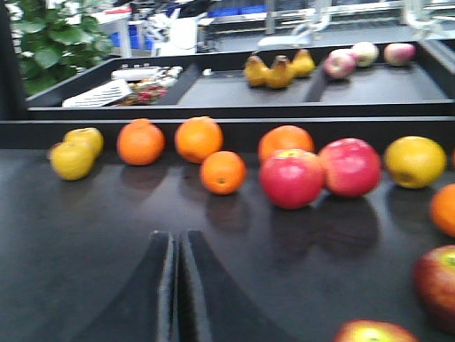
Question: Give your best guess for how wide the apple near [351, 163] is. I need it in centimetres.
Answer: Maybe 8.3 centimetres.

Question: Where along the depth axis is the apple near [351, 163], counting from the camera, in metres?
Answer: It's about 0.663 metres away.

